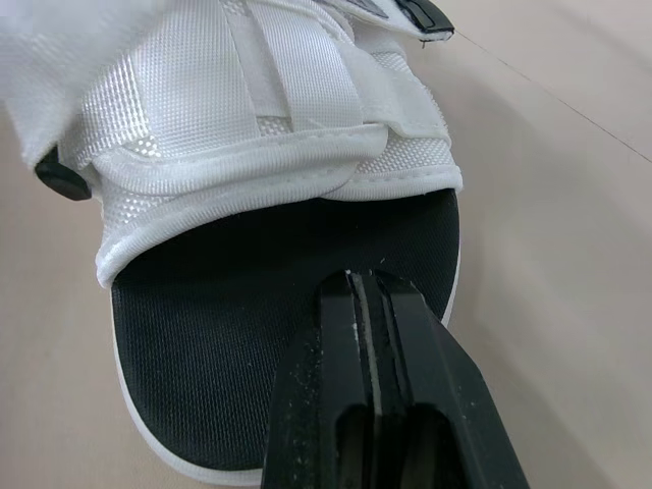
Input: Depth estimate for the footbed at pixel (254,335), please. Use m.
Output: 0.092
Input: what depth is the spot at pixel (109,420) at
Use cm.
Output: 9.5
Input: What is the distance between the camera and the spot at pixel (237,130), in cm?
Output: 8.2
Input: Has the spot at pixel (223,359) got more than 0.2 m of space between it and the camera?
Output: no
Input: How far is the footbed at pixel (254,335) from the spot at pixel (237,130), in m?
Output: 0.046
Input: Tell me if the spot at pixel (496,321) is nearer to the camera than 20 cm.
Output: yes
